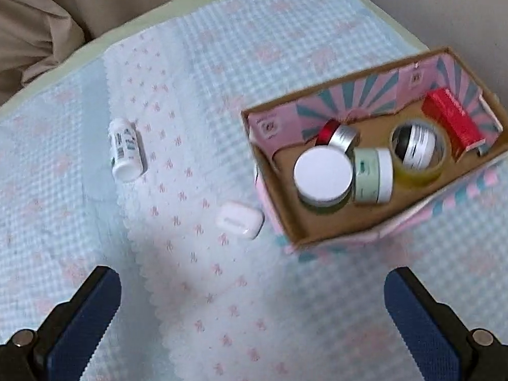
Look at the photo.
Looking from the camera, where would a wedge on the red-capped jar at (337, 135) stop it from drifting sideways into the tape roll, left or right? right
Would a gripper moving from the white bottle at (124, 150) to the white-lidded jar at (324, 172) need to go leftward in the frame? no
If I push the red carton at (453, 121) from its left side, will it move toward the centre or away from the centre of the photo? away from the centre
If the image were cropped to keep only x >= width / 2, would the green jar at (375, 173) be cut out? no
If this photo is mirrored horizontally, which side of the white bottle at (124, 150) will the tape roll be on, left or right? left
